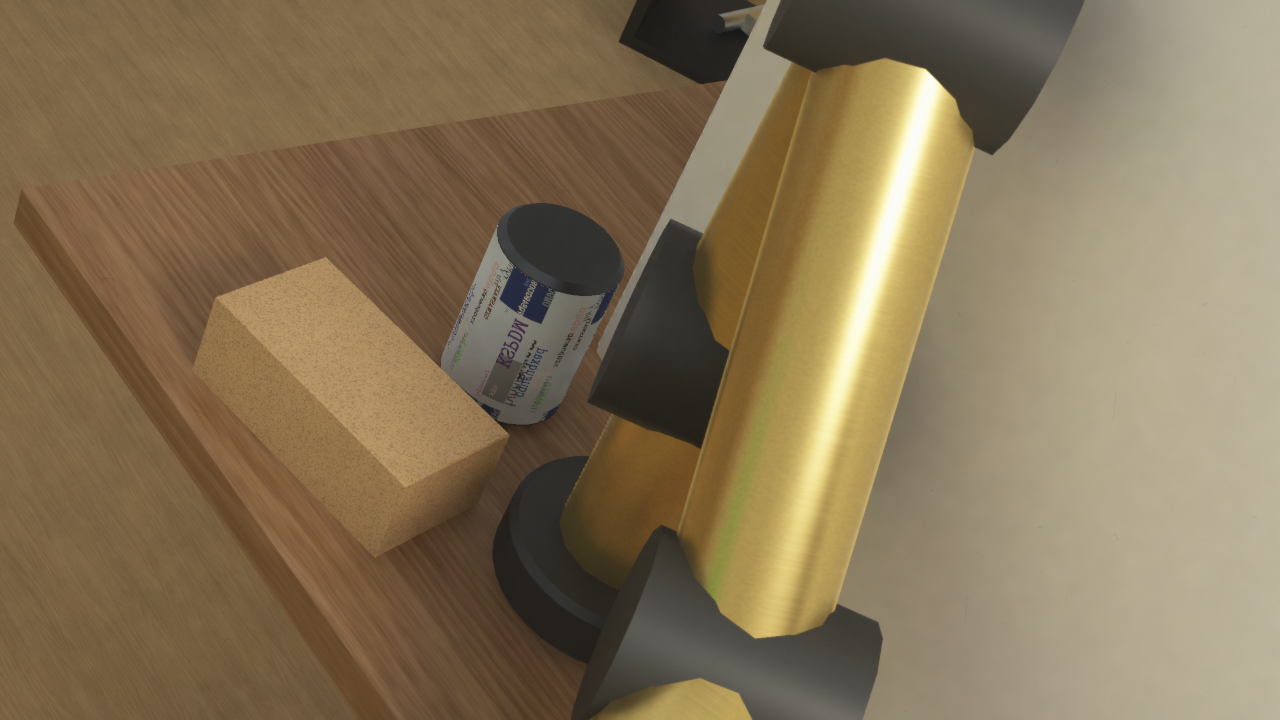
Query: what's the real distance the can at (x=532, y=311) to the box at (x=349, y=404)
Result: 0.118 m
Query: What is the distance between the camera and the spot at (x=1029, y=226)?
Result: 0.899 m
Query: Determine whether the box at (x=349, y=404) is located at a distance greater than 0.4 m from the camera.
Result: yes
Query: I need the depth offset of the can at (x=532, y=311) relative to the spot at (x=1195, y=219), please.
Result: 0.262 m
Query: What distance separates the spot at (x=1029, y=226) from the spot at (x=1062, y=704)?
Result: 0.213 m
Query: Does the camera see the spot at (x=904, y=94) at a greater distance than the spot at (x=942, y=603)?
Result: no
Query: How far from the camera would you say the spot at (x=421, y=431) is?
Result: 1.026 m
